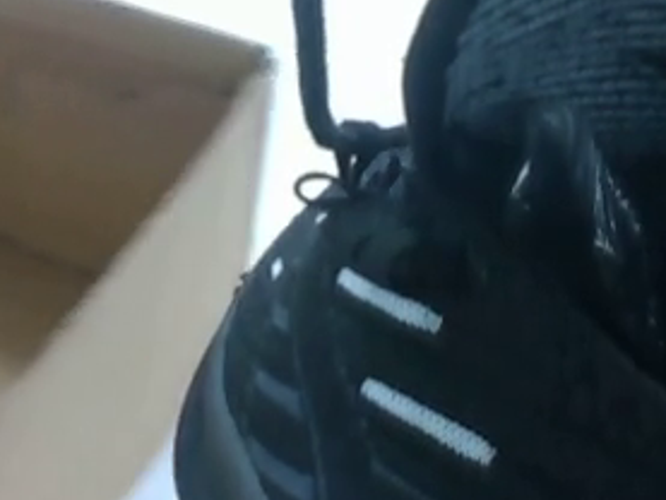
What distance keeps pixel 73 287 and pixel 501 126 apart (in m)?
0.400

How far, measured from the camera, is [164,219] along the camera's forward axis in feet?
1.416

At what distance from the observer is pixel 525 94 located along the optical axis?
198 mm

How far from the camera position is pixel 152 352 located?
1.529 feet

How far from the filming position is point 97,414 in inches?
17.05

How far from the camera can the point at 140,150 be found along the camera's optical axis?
0.538m

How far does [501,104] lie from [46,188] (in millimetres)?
392

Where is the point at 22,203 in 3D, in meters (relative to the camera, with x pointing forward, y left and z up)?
(0.575, 0.123, 0.019)

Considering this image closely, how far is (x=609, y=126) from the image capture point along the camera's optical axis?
20.2cm

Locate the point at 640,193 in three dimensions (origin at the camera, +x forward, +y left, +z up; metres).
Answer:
(0.207, -0.043, 0.008)

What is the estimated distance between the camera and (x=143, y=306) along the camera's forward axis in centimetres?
43.9

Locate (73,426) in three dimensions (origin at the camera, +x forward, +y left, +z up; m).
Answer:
(0.415, 0.075, -0.051)

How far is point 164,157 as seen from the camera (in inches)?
21.10

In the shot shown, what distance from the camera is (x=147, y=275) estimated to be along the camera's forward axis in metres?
0.433
